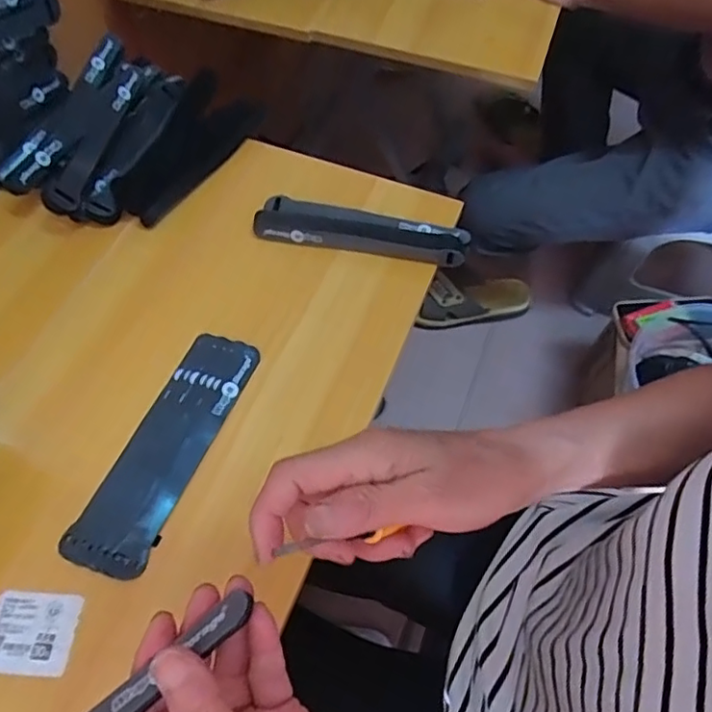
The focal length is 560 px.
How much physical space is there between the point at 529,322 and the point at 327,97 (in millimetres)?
585

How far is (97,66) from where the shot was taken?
0.601m

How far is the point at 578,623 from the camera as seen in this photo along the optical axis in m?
0.309

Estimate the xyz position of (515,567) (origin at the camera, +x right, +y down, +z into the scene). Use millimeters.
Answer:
(122, 162, 433)

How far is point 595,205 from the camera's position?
80.9 centimetres

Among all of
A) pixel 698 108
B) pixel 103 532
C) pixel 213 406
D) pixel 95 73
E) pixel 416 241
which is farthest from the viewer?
pixel 698 108

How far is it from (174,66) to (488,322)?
77.7cm

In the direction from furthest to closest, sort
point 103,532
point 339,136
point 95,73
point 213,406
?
point 339,136, point 95,73, point 213,406, point 103,532

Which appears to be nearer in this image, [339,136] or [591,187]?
[591,187]

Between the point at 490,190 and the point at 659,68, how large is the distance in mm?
273

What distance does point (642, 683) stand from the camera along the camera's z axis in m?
0.236

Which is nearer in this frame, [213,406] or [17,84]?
[213,406]

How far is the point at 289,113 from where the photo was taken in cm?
113.4

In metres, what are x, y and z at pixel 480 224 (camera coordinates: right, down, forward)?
(0.187, -0.197, 0.845)

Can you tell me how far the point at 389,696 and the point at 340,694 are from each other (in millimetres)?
42

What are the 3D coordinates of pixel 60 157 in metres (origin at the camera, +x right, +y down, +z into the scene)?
(-0.292, -0.196, 0.557)

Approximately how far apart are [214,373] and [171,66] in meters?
0.866

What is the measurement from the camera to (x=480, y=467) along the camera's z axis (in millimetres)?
248

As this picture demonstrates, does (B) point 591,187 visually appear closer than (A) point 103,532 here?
No

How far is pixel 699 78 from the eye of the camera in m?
0.759

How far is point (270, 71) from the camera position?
3.463 feet

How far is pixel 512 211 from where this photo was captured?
2.697 ft

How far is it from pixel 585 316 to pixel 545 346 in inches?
4.67
